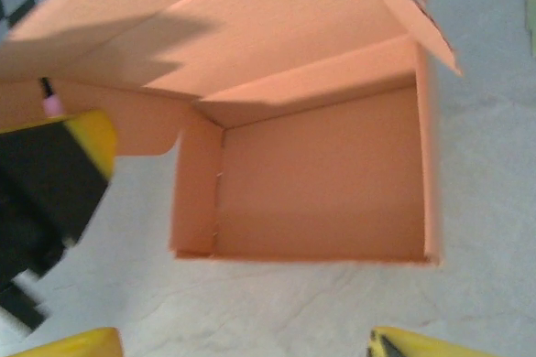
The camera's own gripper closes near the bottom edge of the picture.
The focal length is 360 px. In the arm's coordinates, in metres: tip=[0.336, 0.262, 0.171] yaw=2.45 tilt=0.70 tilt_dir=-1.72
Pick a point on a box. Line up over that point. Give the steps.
Box: at (292, 97)
Going straight down, the gripper lands at: (339, 290)
Error right in the picture ≈ -0.016 m
Error up in the picture ≈ 0.120 m
Picture right, in the arm's axes = (cos(yaw), sin(yaw)) = (cos(2.45), sin(2.45)) = (-0.770, 0.638)
Picture up, in the arm's axes = (-sin(yaw), cos(yaw)) = (-0.638, -0.770)
Move = error right × picture right + error up × picture up = -0.016 × (-0.770, 0.638) + 0.120 × (-0.638, -0.770) = (-0.064, -0.103) m
Goal = tip + move = (0.336, 0.262) + (-0.064, -0.103) = (0.272, 0.159) m
Distance to move = √((-0.064)² + (-0.103)²) = 0.121 m
Lined up to begin with (within 0.02 m)? 0.121 ≥ 0.02, so no
